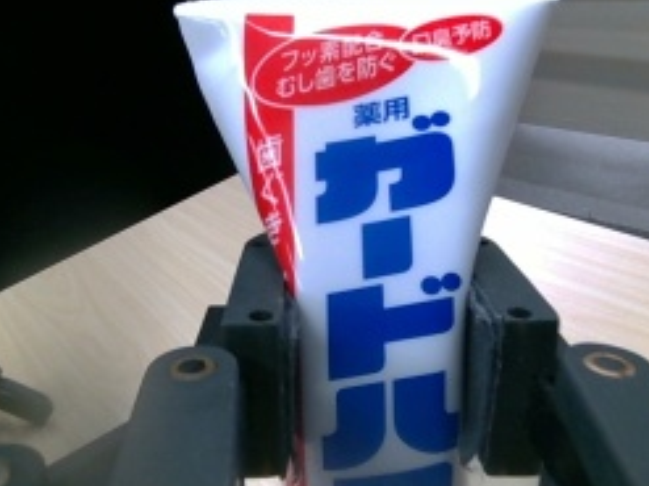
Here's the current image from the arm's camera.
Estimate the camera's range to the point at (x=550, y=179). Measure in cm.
I'd estimate 172.3 cm.
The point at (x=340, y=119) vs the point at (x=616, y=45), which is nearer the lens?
The closer one is the point at (x=340, y=119).
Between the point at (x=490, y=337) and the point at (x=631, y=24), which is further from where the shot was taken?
The point at (x=631, y=24) sits farther back.
